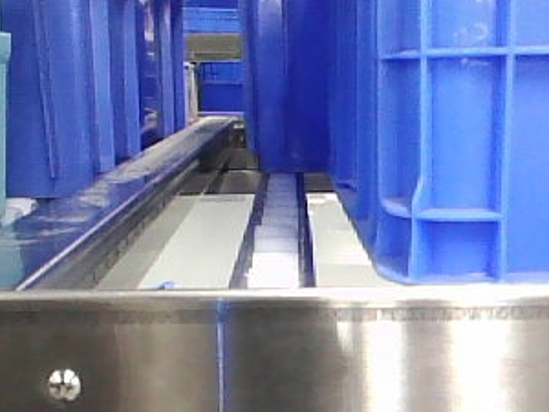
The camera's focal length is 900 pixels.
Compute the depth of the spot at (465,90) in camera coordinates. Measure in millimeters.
310 millimeters, roughly.
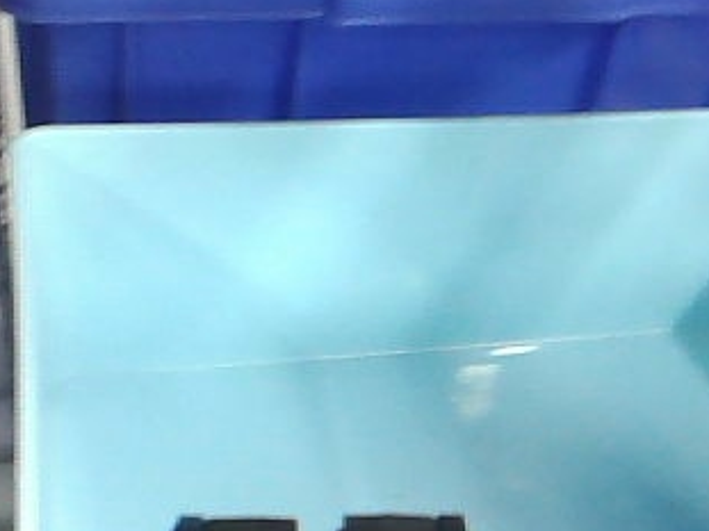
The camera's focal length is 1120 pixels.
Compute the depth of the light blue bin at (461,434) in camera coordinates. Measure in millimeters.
430 millimeters, roughly.
